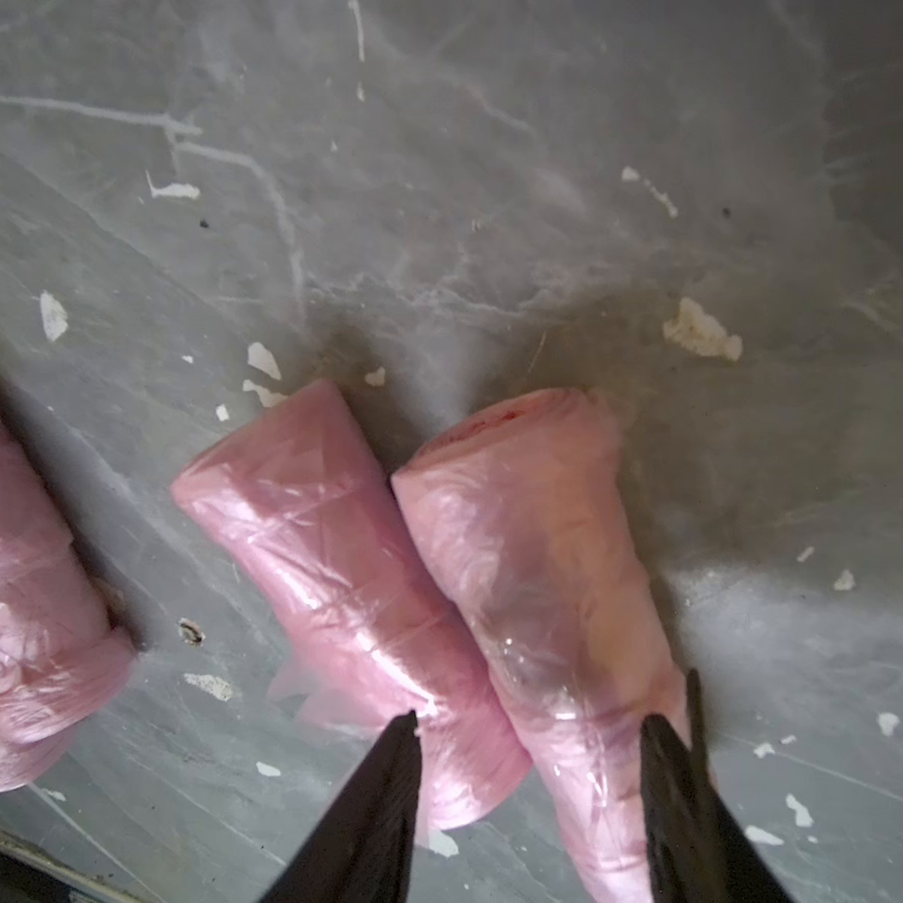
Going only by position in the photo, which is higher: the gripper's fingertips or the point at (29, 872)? In the photo, the gripper's fingertips appear higher than the point at (29, 872).
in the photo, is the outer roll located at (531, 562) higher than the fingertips Yes.
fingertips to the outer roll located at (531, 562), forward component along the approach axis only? Something like 0.5 in.
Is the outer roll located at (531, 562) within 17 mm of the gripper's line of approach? No.
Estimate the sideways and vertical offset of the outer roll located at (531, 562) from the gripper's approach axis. Shift 0.1 in right and 1.2 in up.
